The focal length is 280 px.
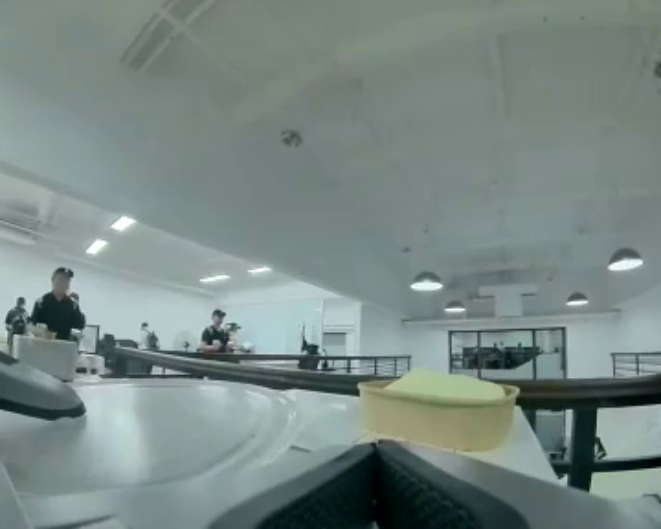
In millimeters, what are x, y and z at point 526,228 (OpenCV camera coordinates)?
(3014, -656, 3728)

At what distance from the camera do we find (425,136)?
291.9cm

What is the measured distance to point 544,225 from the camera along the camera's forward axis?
354.2 cm

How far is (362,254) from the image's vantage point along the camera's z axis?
472.3cm

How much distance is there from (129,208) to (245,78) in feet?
5.580

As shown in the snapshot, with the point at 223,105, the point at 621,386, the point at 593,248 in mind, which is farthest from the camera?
the point at 593,248

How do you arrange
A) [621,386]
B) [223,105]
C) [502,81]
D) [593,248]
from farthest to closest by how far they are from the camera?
[593,248] → [223,105] → [502,81] → [621,386]

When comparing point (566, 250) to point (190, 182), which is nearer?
point (190, 182)

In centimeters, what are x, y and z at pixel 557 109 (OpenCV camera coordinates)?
(221.4, -170.3, 215.3)

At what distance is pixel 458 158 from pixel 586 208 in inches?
84.65

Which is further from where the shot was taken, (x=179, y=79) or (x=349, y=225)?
(x=349, y=225)

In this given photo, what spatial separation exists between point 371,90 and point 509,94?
1361mm

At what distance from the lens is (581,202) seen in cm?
297.7

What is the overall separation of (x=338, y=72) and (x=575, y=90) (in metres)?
2.307

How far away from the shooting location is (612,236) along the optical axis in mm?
3210

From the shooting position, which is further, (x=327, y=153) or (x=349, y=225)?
(x=349, y=225)

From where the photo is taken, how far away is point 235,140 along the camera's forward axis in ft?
9.969

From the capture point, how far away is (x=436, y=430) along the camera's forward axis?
21.5cm

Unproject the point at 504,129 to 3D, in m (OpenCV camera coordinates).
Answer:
(1.805, -1.537, 2.568)

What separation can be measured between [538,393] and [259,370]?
1022 mm

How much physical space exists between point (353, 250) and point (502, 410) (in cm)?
439.6

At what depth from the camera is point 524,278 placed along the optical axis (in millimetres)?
4731

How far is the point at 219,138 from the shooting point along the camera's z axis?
293.1 cm
